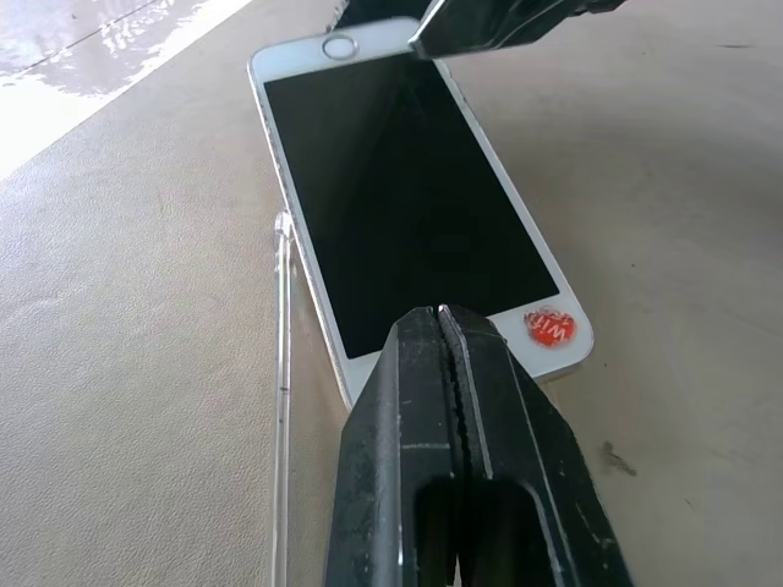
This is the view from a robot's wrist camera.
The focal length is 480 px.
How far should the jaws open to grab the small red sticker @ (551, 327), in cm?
1 cm
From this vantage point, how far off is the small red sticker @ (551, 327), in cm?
11 cm
